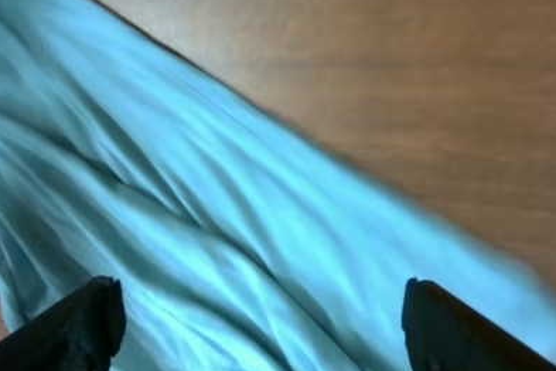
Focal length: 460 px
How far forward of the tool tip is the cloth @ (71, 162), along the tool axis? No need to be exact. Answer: 25 centimeters.
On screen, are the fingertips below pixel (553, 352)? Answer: No.
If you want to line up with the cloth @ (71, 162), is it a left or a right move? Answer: Left.
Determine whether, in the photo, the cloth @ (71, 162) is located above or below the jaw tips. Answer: Above.
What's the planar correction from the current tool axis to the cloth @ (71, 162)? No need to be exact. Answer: Left 16 centimeters / down 10 centimeters.
